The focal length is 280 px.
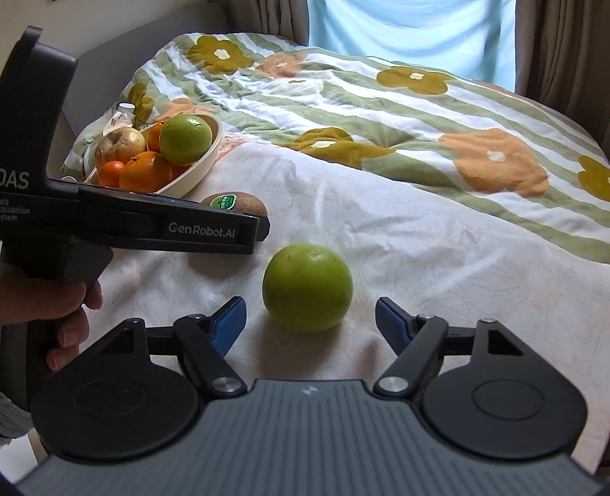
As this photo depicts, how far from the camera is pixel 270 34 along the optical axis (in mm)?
1316

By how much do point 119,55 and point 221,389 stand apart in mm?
1508

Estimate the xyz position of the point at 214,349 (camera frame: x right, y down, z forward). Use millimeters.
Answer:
(-27, 33, 73)

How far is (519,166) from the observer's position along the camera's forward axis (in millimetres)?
501

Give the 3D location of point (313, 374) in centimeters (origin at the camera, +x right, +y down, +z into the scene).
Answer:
(0.4, 8.1, 15.1)

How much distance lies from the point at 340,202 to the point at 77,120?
4.295 ft

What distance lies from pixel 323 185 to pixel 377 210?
0.186ft

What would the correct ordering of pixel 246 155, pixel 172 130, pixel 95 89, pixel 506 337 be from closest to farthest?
pixel 506 337 → pixel 172 130 → pixel 246 155 → pixel 95 89

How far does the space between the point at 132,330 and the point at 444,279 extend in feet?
0.60

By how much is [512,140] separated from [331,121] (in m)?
0.49

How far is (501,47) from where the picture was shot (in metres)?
0.86

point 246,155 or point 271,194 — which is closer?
point 271,194

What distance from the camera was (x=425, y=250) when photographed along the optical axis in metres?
0.20

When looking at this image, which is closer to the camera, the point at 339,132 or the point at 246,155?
the point at 246,155

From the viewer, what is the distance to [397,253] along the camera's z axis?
198 mm

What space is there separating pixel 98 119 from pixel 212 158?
1143 mm

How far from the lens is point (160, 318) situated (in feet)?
0.61

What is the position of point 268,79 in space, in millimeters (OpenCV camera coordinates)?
(-155, -615, 1009)

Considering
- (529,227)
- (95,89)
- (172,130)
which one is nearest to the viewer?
(172,130)

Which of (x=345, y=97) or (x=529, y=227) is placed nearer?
(x=529, y=227)

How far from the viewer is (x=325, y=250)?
156mm

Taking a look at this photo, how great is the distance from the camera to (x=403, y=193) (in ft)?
0.82

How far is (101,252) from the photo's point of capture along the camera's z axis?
10.4 cm
